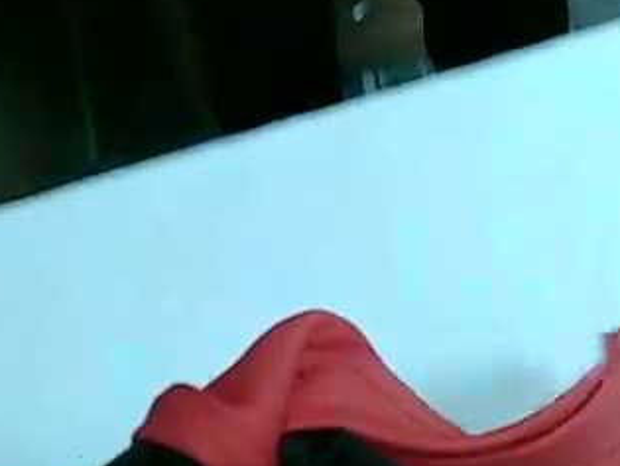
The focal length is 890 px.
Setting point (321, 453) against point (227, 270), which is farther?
point (227, 270)

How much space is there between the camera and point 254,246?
1.574ft

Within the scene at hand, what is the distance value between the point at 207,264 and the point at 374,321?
99 mm

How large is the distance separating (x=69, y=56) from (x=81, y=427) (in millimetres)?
1335

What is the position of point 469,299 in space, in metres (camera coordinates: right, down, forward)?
(0.079, 0.033, 0.438)

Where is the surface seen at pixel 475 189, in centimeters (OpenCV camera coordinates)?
(8.7, -2.3, 47.3)

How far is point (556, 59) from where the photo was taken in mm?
509

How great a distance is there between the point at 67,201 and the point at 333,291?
0.174 metres

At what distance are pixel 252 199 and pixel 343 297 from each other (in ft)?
0.276

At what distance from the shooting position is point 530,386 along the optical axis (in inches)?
16.03

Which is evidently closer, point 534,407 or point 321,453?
point 321,453

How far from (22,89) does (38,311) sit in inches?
45.32

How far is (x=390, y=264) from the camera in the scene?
458mm

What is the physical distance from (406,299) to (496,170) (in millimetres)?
90

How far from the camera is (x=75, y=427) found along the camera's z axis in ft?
1.449

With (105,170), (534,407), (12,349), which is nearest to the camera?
(534,407)

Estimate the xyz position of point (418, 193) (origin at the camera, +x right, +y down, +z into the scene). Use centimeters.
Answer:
(5.8, -2.1, 47.8)

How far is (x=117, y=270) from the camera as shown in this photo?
489 mm

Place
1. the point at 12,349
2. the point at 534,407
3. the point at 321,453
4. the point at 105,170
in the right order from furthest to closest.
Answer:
the point at 105,170 → the point at 12,349 → the point at 534,407 → the point at 321,453

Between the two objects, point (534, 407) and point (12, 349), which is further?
point (12, 349)

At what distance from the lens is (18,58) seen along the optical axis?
5.124ft

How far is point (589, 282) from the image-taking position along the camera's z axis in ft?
1.409

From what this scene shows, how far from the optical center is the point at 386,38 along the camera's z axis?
142.6 cm
